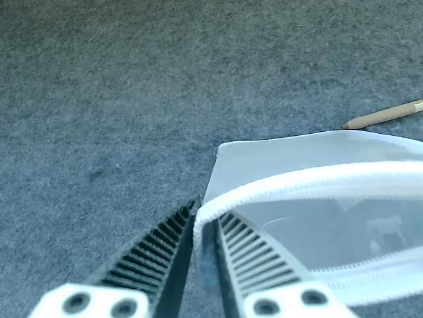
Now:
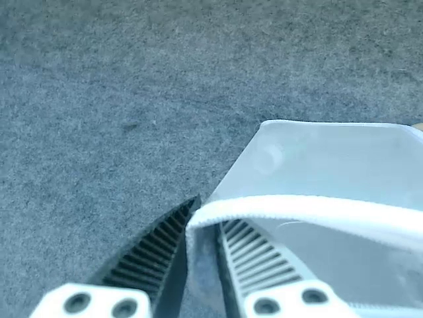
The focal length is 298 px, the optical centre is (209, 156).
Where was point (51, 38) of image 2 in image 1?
[16, 110]
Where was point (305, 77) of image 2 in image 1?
[247, 100]
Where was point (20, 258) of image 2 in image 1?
out of view
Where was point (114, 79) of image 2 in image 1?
[76, 135]
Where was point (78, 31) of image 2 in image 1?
[41, 99]
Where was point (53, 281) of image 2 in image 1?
out of view
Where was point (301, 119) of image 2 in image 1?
[251, 137]
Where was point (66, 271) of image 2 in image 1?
out of view
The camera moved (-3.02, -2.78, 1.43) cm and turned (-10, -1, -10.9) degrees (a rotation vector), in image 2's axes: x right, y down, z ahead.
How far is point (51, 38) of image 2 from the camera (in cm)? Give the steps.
In image 1: (16, 110)
Lens distortion: small
Corrected for the turn = (16, 110) rotated by (10, 1, 10.9) degrees = (31, 18)
Disparity in x = 31 - 51 = -20 px
Pixels from centre = 31 - 209 = -178 px
Depth = (focal length · move right - pixels from centre · move ahead) / disparity = (298 · (-3.02) - (-178) · 1.43) / (-20) = (-899.96 - (-254.54)) / (-20) = -645.42 / (-20) = 32.3 cm
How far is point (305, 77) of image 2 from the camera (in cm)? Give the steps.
In image 1: (247, 100)
Lens distortion: small
Corrected for the turn = (247, 100) rotated by (10, 1, 10.9) degrees = (270, 53)
Disparity in x = 270 - 305 = -35 px
Pixels from centre = 270 - 209 = 61 px
Depth = (focal length · move right - pixels from centre · move ahead) / disparity = (298 · (-3.02) - 61 · 1.43) / (-35) = (-899.96 - 87.23) / (-35) = -987.19 / (-35) = 28.2 cm
